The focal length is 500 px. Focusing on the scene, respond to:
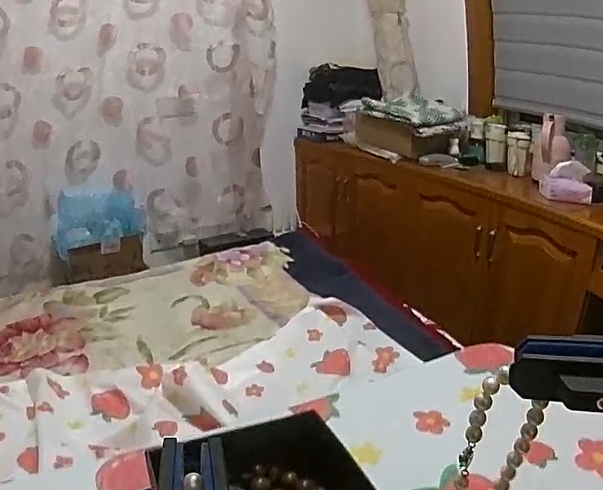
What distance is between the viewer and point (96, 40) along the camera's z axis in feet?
5.98

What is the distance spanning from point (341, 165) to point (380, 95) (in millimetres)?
396

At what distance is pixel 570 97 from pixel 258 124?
1.36 meters

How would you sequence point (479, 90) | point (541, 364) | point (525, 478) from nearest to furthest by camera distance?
point (541, 364), point (525, 478), point (479, 90)

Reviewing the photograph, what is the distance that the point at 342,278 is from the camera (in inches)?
54.40

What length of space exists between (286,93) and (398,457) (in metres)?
2.16

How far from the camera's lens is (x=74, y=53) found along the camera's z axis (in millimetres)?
1790

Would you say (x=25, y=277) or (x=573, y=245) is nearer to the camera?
(x=573, y=245)

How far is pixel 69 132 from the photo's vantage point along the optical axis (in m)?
1.88

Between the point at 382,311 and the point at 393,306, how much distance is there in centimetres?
4.3

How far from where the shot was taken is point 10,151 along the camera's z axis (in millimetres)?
1746

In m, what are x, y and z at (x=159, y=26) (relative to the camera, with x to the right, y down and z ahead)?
(-0.545, -0.945, 1.937)

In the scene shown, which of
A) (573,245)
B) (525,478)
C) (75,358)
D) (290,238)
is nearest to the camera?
(525,478)

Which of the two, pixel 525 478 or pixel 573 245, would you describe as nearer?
pixel 525 478

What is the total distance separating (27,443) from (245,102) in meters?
1.81

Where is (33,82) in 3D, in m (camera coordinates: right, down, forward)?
(-1.016, -0.692, 1.729)

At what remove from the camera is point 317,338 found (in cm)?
103.3

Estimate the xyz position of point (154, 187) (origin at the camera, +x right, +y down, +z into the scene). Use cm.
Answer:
(-62.7, -25.8, 211.5)

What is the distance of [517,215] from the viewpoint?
1.46 meters

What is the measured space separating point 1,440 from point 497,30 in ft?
7.14

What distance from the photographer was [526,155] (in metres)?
1.70

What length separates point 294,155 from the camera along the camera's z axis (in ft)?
8.07

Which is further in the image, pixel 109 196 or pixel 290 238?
pixel 109 196
